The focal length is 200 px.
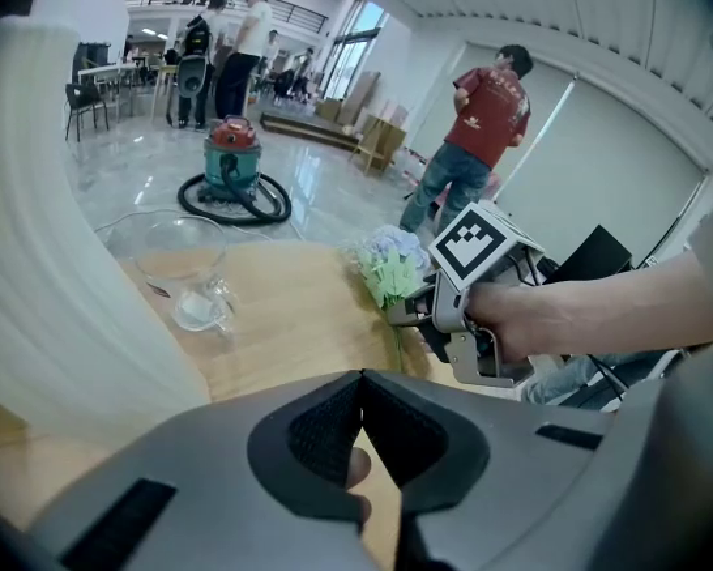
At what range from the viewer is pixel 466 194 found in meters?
1.104

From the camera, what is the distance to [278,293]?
0.256 meters

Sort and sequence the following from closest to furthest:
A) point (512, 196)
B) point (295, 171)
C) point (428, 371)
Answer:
point (428, 371), point (295, 171), point (512, 196)

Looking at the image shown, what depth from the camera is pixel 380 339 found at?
275mm

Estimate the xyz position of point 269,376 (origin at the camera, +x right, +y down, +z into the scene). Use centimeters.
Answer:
(-9.0, 9.7, 19.0)

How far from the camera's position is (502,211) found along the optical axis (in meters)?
1.935

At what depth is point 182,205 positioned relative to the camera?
820mm

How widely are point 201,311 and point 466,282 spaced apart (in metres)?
0.272

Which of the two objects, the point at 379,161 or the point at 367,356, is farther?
the point at 379,161

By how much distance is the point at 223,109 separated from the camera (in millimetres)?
1460

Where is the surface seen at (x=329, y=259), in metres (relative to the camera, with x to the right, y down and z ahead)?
(-0.046, -0.045, 0.335)

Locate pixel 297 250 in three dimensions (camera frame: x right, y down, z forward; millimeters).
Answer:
(-100, -58, 320)

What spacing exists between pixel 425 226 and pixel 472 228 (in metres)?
1.945

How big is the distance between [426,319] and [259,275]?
0.735 ft

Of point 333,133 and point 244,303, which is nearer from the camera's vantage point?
point 244,303

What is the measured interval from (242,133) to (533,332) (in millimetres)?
1242

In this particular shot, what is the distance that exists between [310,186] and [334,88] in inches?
204.39

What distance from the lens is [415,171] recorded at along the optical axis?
7.928 ft

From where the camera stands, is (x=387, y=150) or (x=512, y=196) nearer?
(x=512, y=196)

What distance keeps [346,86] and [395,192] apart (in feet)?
13.977

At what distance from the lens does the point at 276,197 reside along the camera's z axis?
3.774 ft

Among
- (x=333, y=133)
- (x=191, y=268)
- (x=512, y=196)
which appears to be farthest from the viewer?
(x=333, y=133)

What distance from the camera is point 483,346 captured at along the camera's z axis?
15.4 centimetres
